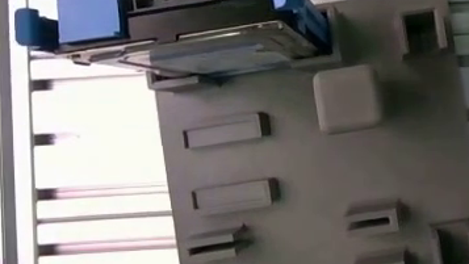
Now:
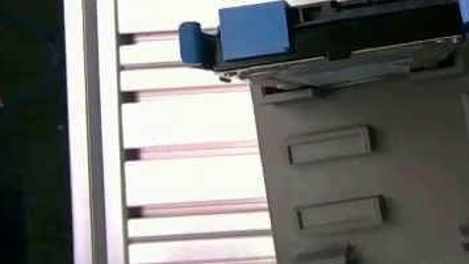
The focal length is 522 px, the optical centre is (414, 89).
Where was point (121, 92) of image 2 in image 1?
[32, 80]
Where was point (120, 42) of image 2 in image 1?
hidden
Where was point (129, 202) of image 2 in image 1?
[38, 185]
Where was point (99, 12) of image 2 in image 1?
[10, 4]
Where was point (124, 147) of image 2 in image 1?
[33, 133]
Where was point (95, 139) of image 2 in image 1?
[6, 125]
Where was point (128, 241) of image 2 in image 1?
[37, 221]
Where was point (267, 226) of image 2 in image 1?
[168, 207]
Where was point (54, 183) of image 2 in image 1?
hidden
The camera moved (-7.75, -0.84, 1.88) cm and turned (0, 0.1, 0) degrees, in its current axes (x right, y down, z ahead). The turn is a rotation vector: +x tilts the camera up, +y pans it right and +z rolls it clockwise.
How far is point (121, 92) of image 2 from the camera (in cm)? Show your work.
Same point in image 1: (32, 80)
Lens distortion: too large to triangulate
Depth by eye ≈ 35.5 cm
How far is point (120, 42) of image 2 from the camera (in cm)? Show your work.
Same point in image 1: hidden, so can't triangulate
Depth by eye ≈ 35.9 cm
